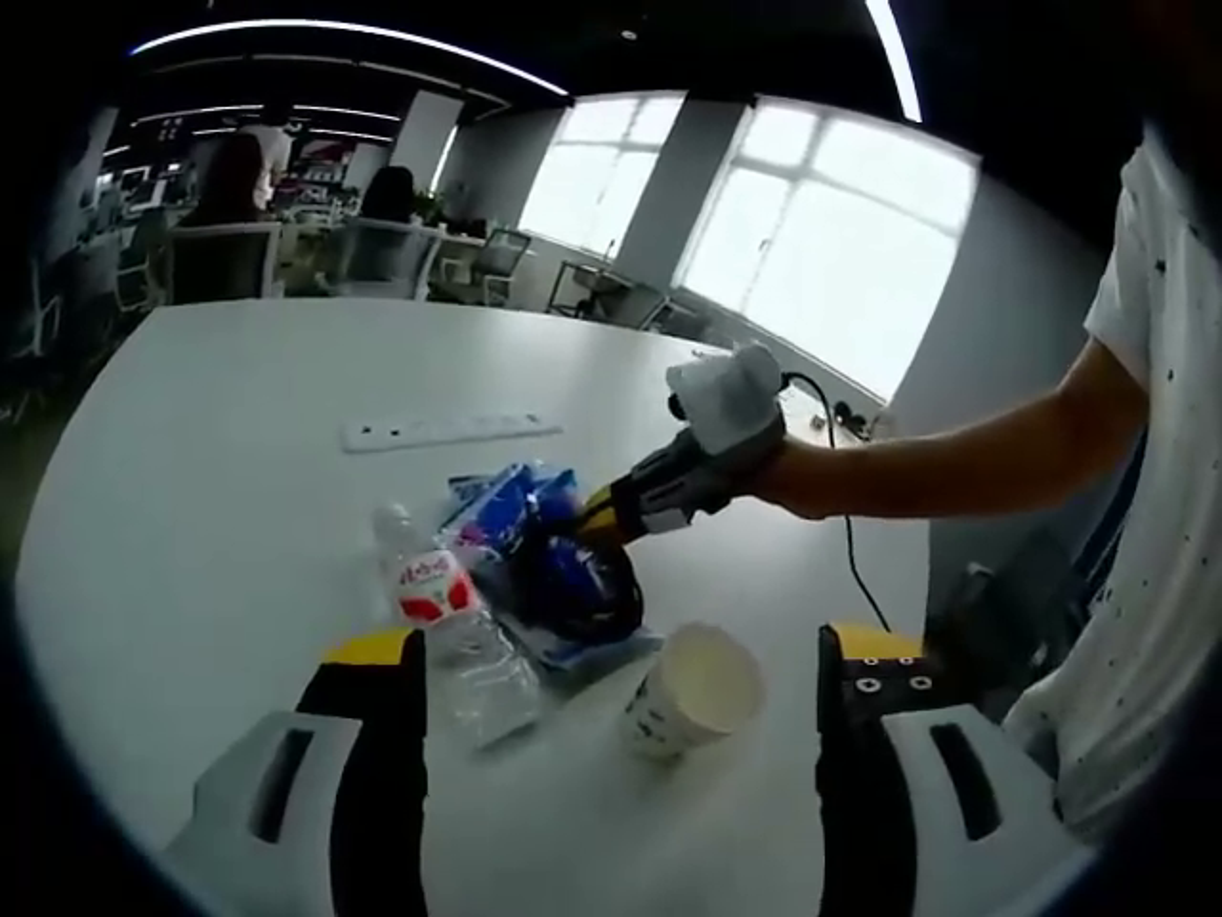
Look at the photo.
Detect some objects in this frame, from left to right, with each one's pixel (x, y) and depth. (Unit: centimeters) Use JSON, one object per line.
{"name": "office chair", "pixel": [375, 256], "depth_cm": 135.1}
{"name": "white power strip", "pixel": [394, 432], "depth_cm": 39.9}
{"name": "office chair", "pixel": [487, 279], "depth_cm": 247.3}
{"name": "clear plastic bottle", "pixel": [491, 692], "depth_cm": 18.6}
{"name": "office chair", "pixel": [667, 318], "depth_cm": 233.2}
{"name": "white paper cup", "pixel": [703, 684], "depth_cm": 18.8}

